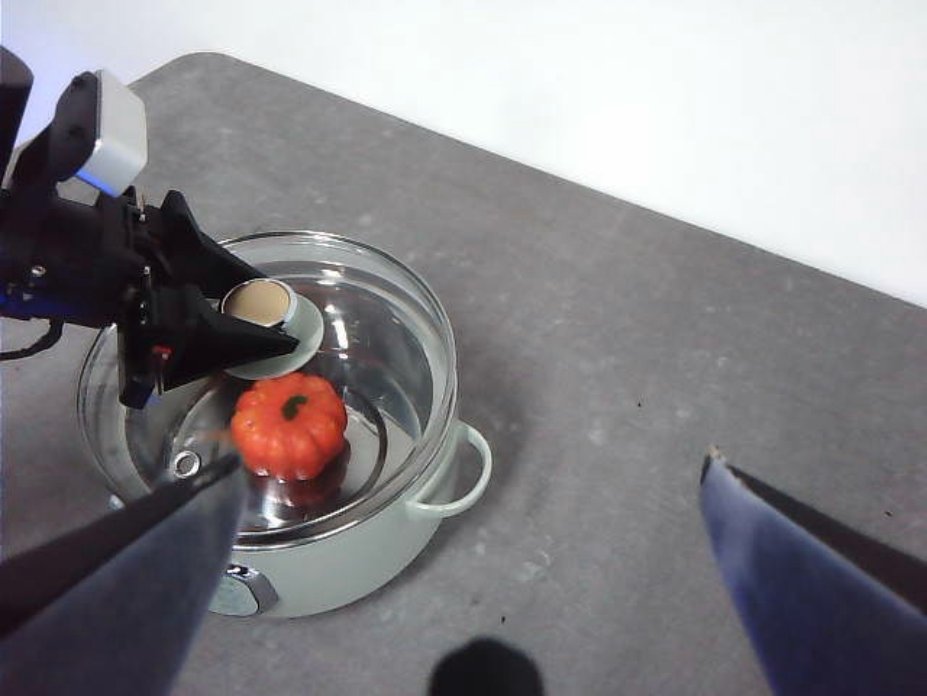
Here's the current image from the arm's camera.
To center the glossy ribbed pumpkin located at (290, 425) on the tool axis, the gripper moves 13 centimetres left and 14 centimetres down.
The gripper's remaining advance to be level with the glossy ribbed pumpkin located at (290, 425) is 29 centimetres.
